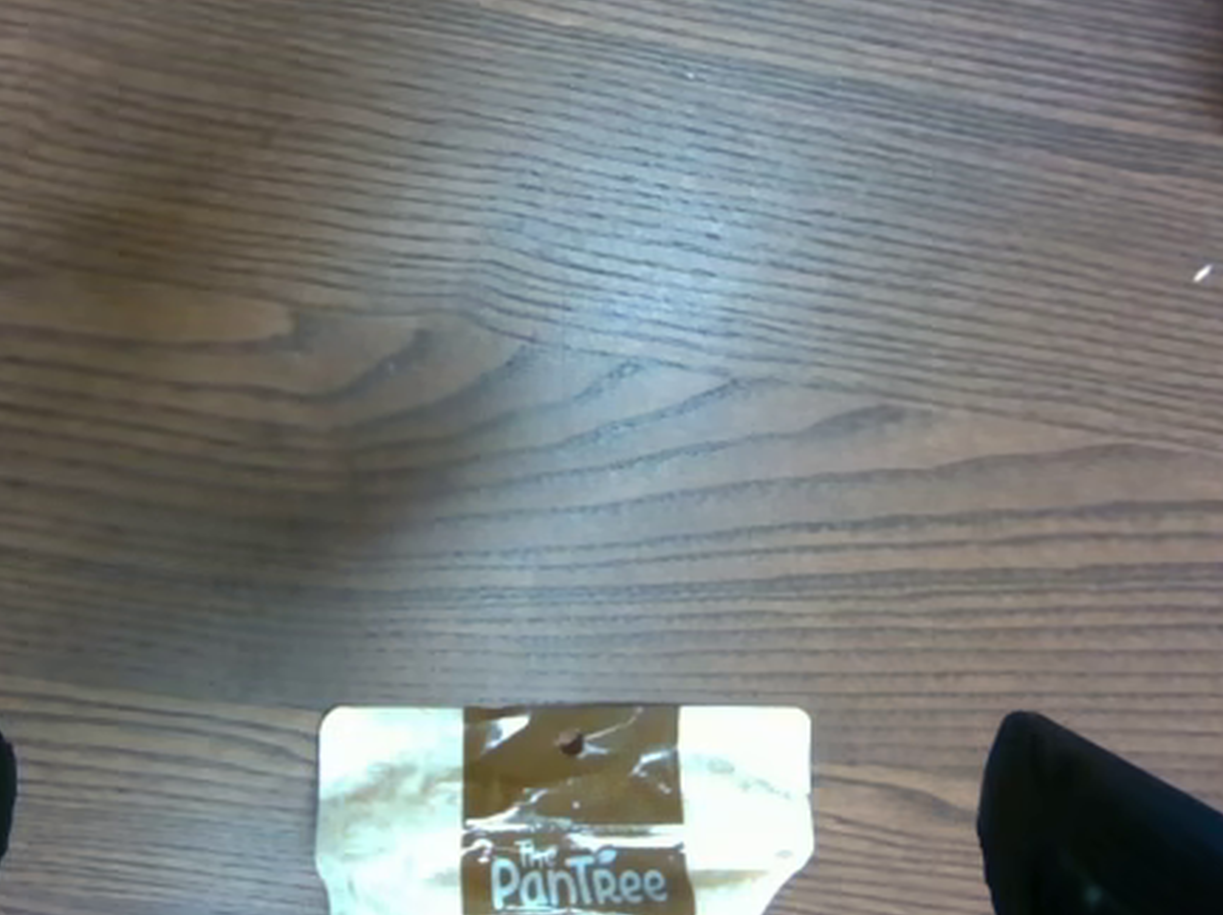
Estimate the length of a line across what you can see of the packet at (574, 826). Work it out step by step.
Real size ≈ 15.8 cm
Edge pixels: (317, 826), (809, 826)
Apparent size = 809 - 317 = 492 px
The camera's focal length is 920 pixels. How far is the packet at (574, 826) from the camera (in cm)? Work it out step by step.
Depth = focal length * real size / apparent size = 920 * 15.8 / 492 = 29.5 cm
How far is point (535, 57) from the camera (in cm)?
25.6
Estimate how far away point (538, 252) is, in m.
0.27
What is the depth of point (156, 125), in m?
0.25
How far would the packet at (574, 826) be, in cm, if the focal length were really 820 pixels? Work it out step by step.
Depth = focal length * real size / apparent size = 820 * 15.8 / 492 = 26.3 cm
